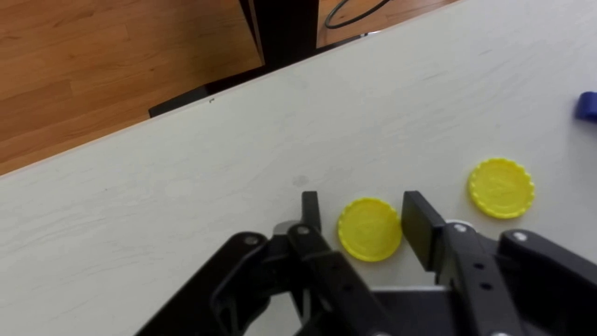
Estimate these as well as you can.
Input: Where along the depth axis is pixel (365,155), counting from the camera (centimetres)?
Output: 18.8
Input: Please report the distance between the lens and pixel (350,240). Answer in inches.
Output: 6.9
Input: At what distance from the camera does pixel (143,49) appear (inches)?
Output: 38.2
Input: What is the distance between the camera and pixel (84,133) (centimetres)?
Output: 91.7
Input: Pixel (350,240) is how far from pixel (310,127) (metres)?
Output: 0.066
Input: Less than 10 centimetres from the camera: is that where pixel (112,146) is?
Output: no
